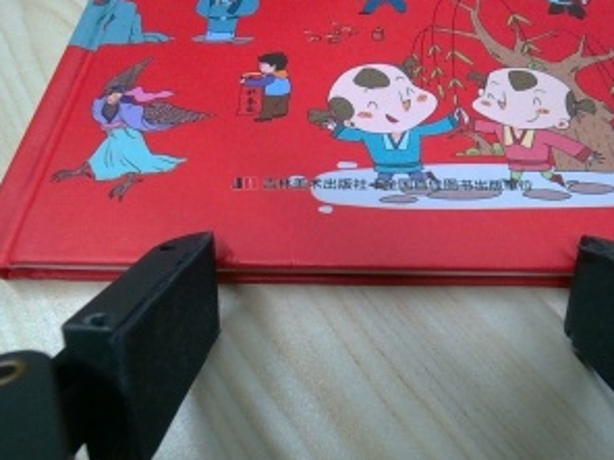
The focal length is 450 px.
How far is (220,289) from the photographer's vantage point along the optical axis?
0.340 feet

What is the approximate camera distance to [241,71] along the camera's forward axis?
0.387 ft

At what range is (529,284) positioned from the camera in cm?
9.8

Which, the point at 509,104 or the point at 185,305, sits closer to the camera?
the point at 185,305

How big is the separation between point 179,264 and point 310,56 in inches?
2.78

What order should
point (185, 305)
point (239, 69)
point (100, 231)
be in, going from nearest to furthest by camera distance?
point (185, 305)
point (100, 231)
point (239, 69)

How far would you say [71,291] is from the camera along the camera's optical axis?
0.329 ft

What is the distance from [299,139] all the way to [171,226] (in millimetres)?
34

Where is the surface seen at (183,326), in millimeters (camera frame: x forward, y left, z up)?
(75, 20, -16)

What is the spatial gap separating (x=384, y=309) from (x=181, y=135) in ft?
0.203

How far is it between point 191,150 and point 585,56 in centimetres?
10.5

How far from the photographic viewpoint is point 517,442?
8.6 cm

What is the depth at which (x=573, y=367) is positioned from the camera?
0.092m

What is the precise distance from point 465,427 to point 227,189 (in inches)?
2.76

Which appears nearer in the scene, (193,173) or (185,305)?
(185,305)

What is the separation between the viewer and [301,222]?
0.305 ft

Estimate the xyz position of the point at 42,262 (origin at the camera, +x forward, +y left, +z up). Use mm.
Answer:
(95, 53, -6)

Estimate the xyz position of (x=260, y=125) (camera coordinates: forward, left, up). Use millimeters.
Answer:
(107, 11, 25)

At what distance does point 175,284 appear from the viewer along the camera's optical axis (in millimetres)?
72

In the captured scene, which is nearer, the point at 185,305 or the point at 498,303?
the point at 185,305

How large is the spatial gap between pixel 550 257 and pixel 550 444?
3.7 cm

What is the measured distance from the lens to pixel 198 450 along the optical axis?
0.301 feet

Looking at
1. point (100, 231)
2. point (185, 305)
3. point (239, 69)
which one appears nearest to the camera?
point (185, 305)
